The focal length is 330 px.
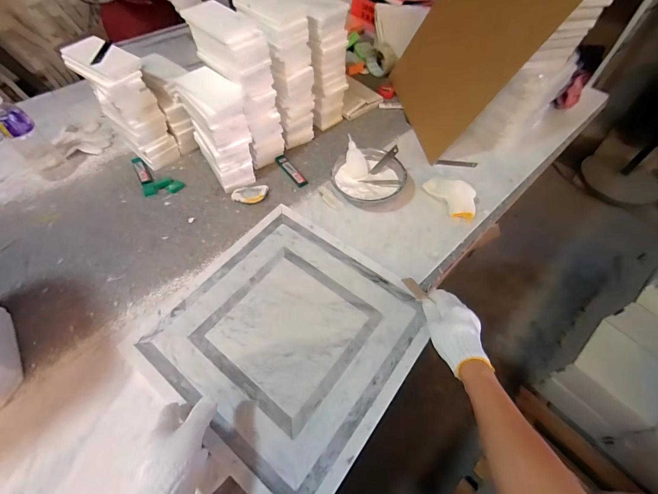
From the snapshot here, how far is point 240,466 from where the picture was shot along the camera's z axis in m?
0.44

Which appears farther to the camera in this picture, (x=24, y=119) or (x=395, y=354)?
(x=24, y=119)

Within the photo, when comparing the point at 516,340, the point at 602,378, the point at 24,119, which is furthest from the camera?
the point at 516,340

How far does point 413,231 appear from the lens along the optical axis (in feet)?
2.24

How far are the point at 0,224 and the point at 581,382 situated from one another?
5.242 feet

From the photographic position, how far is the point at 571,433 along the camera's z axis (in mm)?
1099

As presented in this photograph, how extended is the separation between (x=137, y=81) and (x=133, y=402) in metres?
0.60

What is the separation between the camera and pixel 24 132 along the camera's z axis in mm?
681

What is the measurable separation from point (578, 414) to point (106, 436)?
1290 millimetres

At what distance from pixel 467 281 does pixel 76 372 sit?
4.926 ft

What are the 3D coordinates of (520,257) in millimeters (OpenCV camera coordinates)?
(981, 52, 1664)

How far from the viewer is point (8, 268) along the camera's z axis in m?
0.65

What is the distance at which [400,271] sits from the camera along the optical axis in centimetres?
62.7

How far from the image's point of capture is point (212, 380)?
0.50 meters

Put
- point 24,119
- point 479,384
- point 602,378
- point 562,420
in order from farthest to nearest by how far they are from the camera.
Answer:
point 562,420 > point 602,378 > point 24,119 > point 479,384

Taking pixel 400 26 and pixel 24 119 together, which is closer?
pixel 24 119

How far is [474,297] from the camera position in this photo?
1.53 meters

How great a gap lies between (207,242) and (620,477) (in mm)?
1378

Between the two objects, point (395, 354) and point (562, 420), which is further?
point (562, 420)

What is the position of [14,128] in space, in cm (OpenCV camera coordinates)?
(-64.3, -24.3, 66.7)

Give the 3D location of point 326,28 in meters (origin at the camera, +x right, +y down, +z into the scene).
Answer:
(-0.005, -0.465, 0.694)

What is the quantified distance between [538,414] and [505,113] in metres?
1.07

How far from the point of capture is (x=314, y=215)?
700mm
